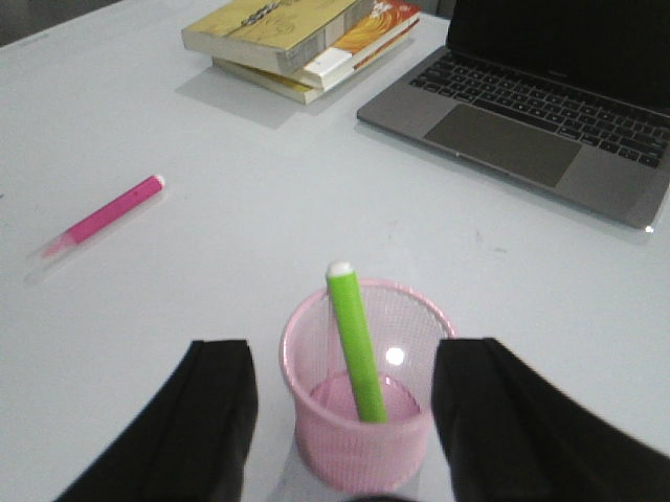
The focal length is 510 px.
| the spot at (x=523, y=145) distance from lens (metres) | 0.516 |
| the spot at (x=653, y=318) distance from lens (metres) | 0.386 |
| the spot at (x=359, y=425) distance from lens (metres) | 0.223 |
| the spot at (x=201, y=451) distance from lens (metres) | 0.080 |
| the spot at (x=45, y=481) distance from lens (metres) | 0.302 |
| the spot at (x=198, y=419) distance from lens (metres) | 0.087 |
